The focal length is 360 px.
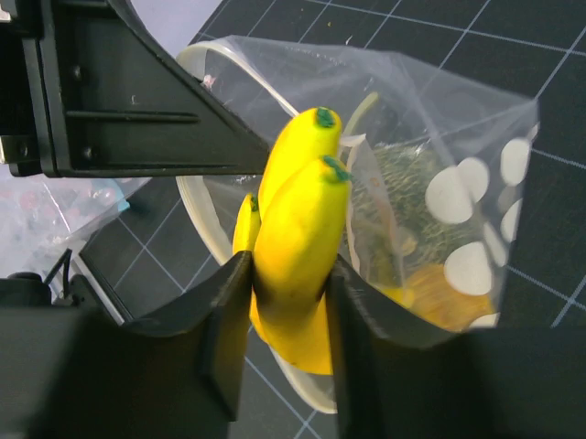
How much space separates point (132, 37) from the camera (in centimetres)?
13.9

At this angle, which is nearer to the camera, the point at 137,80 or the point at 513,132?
the point at 137,80

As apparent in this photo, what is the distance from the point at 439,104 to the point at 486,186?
9.8cm

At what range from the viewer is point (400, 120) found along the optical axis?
35.7cm

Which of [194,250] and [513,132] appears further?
[194,250]

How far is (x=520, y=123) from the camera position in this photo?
33.6 centimetres

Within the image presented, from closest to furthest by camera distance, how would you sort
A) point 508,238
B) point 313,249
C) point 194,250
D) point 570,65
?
point 313,249 → point 508,238 → point 570,65 → point 194,250

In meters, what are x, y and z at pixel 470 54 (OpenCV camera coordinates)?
(0.190, -0.179, 0.384)

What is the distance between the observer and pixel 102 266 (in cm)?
51.7

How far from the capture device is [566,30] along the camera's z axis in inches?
13.73

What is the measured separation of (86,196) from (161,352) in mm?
512

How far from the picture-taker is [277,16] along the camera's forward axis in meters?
0.548

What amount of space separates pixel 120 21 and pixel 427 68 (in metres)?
0.355

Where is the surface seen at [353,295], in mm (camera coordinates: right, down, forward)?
(15, 19, 88)

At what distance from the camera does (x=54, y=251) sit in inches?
19.84

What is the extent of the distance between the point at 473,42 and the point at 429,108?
0.102 m

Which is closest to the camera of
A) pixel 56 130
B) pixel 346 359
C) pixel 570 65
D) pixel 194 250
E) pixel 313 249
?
pixel 346 359

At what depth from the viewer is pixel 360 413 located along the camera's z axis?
0.068 meters

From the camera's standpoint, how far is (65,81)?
0.130 metres

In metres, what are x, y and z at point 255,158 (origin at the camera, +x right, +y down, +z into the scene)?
(-0.018, -0.027, 0.161)

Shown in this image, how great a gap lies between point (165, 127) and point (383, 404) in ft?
0.443

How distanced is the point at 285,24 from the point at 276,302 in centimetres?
52.3

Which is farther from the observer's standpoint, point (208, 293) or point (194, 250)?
point (194, 250)
